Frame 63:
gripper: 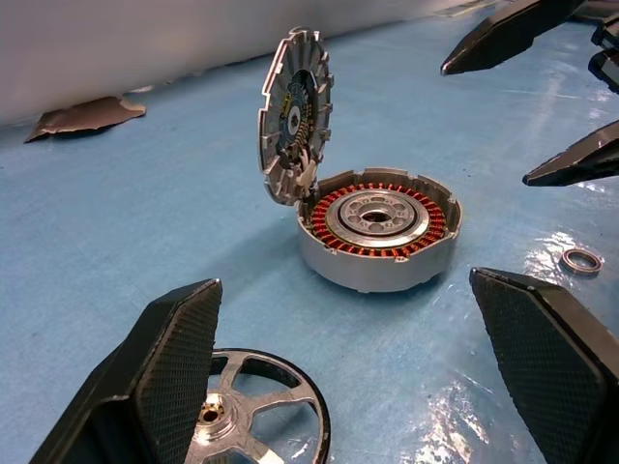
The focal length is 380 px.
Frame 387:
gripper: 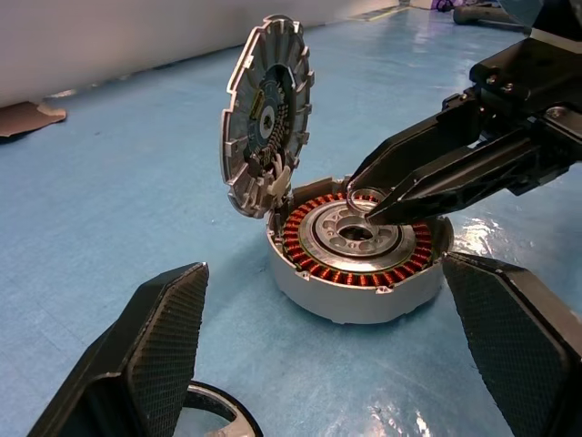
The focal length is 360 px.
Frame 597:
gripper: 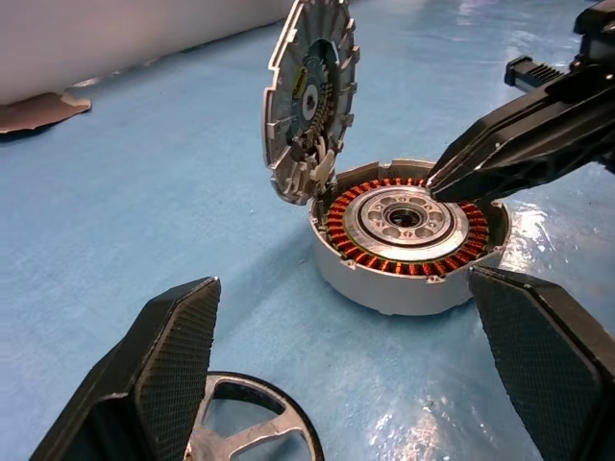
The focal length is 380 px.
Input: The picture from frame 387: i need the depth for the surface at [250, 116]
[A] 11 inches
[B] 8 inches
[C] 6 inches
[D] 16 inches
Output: C
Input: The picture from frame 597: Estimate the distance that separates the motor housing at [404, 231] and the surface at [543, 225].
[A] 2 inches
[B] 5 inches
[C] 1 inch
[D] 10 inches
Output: B
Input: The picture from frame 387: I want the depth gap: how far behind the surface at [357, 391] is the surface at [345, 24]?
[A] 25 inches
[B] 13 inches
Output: A
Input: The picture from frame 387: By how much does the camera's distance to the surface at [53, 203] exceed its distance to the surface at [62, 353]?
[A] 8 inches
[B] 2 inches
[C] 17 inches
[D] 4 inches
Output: D
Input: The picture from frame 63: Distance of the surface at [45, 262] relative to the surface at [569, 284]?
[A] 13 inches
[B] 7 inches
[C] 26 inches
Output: A
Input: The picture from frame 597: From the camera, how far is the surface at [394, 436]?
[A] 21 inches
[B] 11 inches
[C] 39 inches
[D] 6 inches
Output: D
